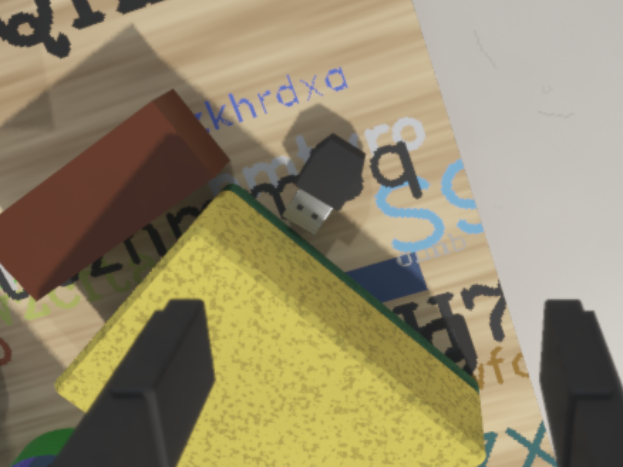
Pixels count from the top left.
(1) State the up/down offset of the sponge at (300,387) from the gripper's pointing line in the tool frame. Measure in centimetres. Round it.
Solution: You need 6 centimetres down.
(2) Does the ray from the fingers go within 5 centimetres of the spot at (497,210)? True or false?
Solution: true
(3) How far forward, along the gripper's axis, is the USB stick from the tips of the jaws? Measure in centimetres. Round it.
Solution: Approx. 10 centimetres.
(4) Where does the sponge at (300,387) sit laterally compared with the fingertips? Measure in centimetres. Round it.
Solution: That's 3 centimetres to the left.
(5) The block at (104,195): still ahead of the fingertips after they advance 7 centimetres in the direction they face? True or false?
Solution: true
